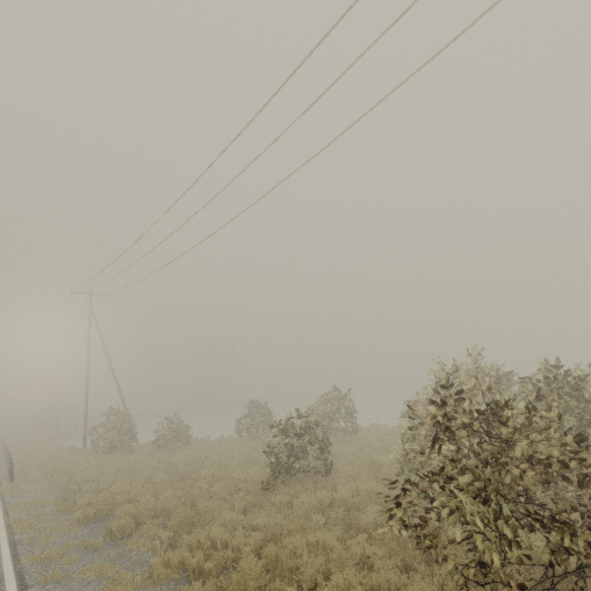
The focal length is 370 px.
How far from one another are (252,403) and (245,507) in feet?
39.3

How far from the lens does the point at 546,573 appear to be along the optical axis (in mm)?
4546

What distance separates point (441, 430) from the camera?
4.99 meters

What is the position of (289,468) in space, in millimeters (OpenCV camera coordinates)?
(-226, 5835, 11918)

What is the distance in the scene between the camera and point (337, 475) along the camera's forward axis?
40.0 feet

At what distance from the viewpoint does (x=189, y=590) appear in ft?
18.2

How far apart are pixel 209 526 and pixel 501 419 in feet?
21.7

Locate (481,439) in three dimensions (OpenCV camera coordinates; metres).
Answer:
(2.86, 2.31, 5.85)

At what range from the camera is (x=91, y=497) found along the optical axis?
468 inches

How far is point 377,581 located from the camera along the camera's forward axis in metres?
5.83

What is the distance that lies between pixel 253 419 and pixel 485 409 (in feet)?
59.3

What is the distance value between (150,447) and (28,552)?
1431 centimetres

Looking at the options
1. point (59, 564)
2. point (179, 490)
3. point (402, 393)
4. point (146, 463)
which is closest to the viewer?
point (59, 564)

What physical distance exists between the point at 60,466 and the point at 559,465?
70.3 ft

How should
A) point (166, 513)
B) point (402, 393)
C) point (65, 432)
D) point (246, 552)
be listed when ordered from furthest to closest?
point (402, 393)
point (65, 432)
point (166, 513)
point (246, 552)

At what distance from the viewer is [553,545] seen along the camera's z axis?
445cm

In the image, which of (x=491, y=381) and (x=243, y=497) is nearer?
(x=491, y=381)

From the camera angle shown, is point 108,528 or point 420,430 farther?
point 108,528

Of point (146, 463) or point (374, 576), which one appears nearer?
point (374, 576)

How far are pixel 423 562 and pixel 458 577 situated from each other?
3.04 feet
